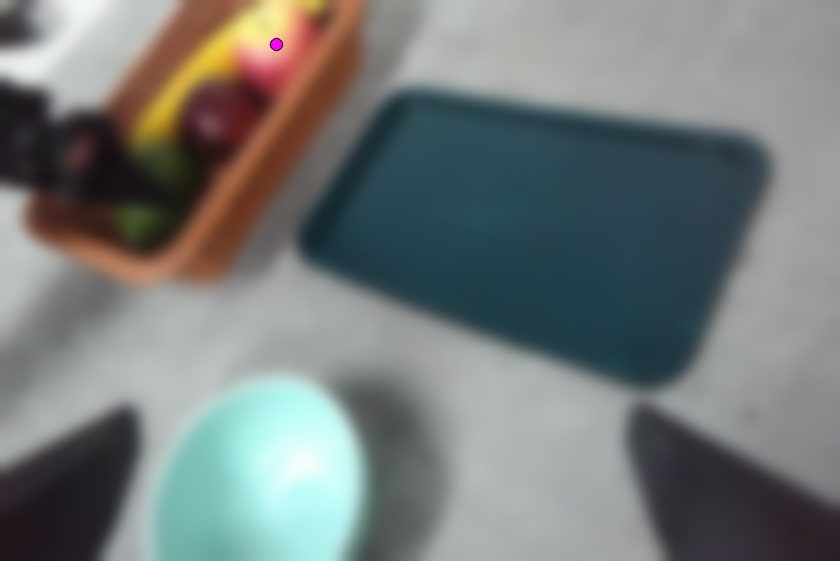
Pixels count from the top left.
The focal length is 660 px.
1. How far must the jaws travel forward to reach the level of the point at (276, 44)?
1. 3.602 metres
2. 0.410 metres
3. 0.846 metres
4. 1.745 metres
2.
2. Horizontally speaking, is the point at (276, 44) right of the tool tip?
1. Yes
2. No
2.
